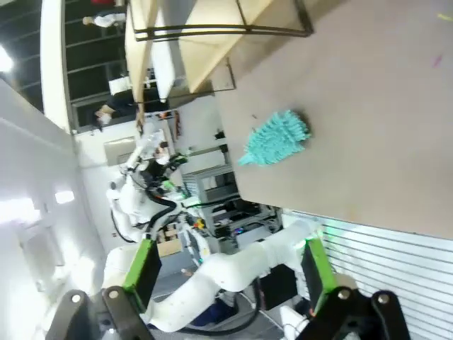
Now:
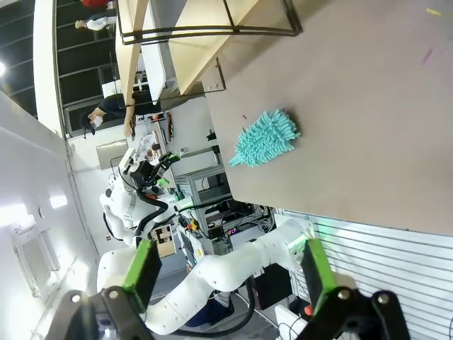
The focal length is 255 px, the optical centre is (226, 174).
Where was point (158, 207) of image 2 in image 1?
[166, 206]
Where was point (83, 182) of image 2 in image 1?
[90, 178]
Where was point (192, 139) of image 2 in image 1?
[200, 137]
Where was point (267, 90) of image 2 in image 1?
[277, 90]
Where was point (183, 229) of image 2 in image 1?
[190, 227]
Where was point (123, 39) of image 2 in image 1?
[136, 35]
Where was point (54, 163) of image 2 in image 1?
[61, 159]
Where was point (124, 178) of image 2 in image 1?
[132, 177]
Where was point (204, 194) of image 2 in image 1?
[211, 193]
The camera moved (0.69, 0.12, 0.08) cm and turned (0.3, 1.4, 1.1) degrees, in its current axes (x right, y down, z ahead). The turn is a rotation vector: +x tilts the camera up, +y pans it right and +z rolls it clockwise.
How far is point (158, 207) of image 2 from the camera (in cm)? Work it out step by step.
Same point in image 1: (166, 206)
Lens distortion: small
Corrected for the turn = (166, 206) rotated by (-0.3, -1.4, -1.1) degrees = (160, 209)
Shift in x = 160 − 158 = 2 px, too small to triangulate
Estimated depth ≈ 91.1 cm
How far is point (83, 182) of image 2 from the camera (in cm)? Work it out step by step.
Same point in image 1: (90, 178)
Lens distortion: too large to triangulate
Estimated depth ≈ 410.7 cm
